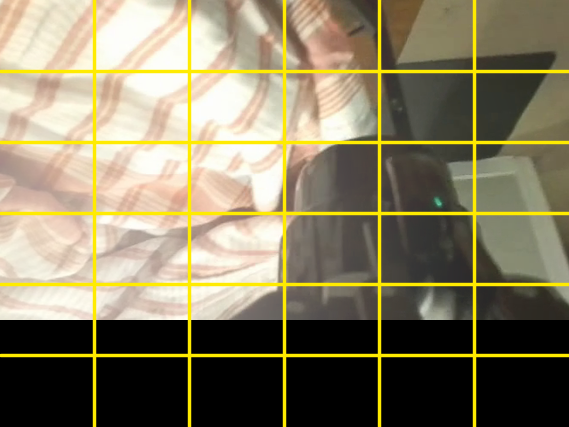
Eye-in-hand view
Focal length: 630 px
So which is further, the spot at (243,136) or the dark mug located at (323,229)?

The spot at (243,136)

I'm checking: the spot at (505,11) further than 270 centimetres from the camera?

No

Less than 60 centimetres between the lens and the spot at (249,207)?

Yes

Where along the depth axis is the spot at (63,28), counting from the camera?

26.4 centimetres

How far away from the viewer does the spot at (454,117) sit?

221.2 centimetres

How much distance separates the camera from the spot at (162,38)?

26.9 centimetres

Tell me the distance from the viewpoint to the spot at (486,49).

192.6 centimetres

